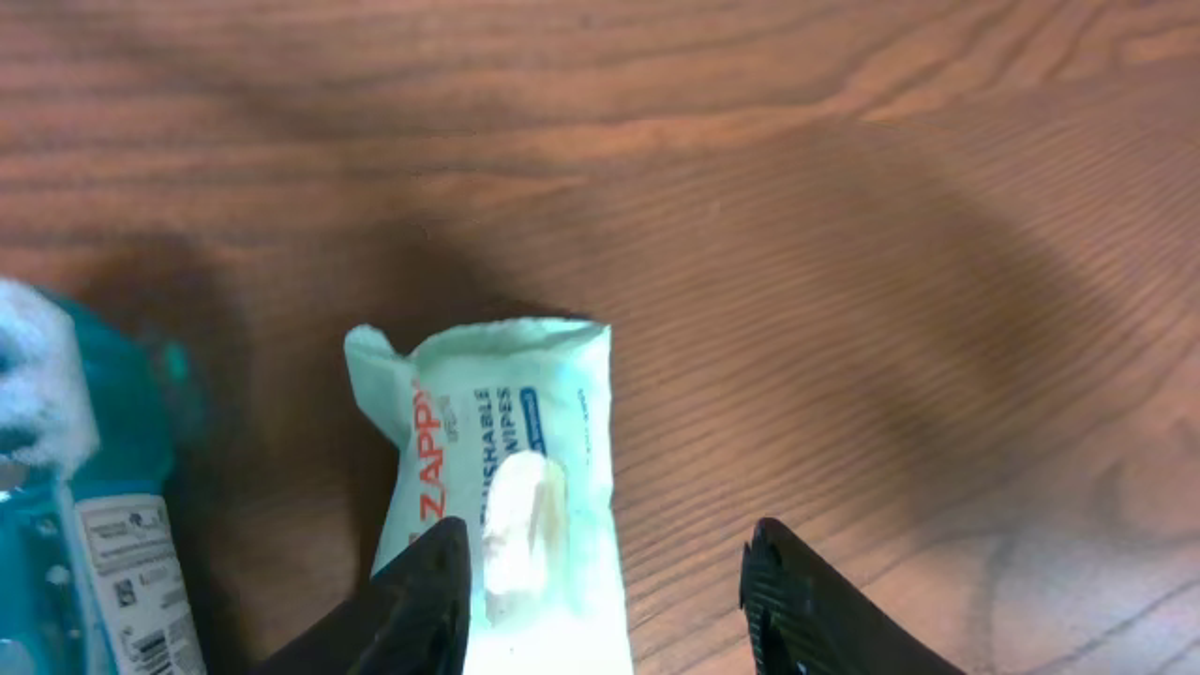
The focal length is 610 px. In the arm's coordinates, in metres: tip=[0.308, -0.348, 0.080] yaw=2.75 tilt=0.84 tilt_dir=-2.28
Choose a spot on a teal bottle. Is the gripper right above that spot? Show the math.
Teal bottle: at (104, 544)
Going straight down, the gripper lands at: (535, 551)
Offset right in the image ≈ -0.076 m
Offset up in the image ≈ 0.000 m
Image right, in the arm's axes = (cos(yaw), sin(yaw)) = (cos(2.75), sin(2.75)) = (-0.924, 0.382)
Image up, in the arm's axes = (-sin(yaw), cos(yaw)) = (-0.382, -0.924)
Move = offset right · image right + offset up · image up = -0.076 · (-0.924, 0.382) + 0.000 · (-0.382, -0.924) = (0.070, -0.029) m
Target = tip + move = (0.308, -0.348) + (0.070, -0.029) = (0.378, -0.377) m
Distance to move = √(0.070² + (-0.029)²) = 0.076 m
Lined up (within 0.02 m)? 0.076 ≥ 0.02, so no
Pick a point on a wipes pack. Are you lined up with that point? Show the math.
Wipes pack: at (501, 441)
Going straight down, the gripper lands at: (535, 551)
Offset right in the image ≈ -0.009 m
Offset up in the image ≈ 0.023 m
Image right, in the arm's axes = (cos(yaw), sin(yaw)) = (cos(2.75), sin(2.75)) = (-0.924, 0.382)
Image up, in the arm's axes = (-sin(yaw), cos(yaw)) = (-0.382, -0.924)
Move = offset right · image right + offset up · image up = -0.009 · (-0.924, 0.382) + 0.023 · (-0.382, -0.924) = (0.000, -0.025) m
Target = tip + move = (0.308, -0.348) + (0.000, -0.025) = (0.308, -0.373) m
Distance to move = √(0.000² + (-0.025)²) = 0.025 m
Lined up (within 0.02 m)? 0.025 ≥ 0.02, so no
